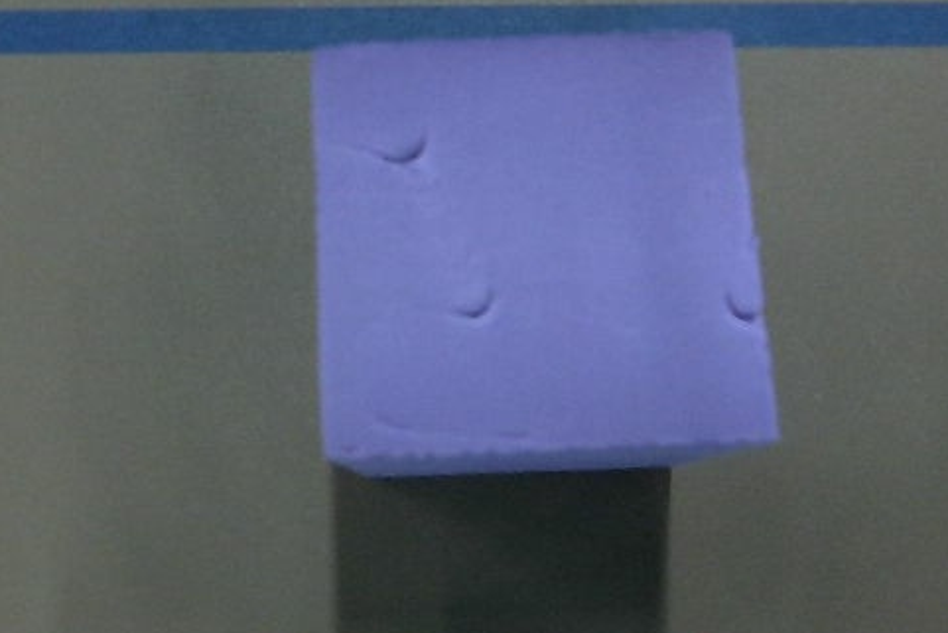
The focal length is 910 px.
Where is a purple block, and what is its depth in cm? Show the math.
Pixel: (539, 259)
Endpoints: (320, 262), (755, 245)
Size in the image = √((755 − 320)² + (262 − 245)²) = 435 px
True size ≈ 6.0 cm
Distance = focal length × true size / size in the image = 910 × 6.0 / 435 = 12.6 cm
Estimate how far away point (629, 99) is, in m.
0.129
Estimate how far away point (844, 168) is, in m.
0.190
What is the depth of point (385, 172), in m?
0.128
